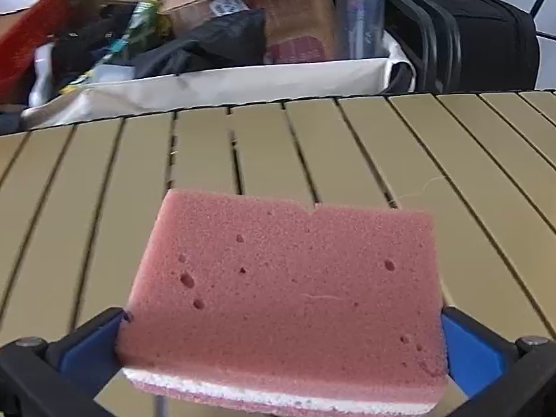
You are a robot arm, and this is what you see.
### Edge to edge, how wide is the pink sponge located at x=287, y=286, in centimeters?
~9.3 centimeters

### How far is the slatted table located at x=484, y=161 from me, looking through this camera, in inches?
~17.2 inches

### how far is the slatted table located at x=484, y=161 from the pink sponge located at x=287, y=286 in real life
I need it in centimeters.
~35.3 centimeters

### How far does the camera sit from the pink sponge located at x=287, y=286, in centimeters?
~14.4 centimeters

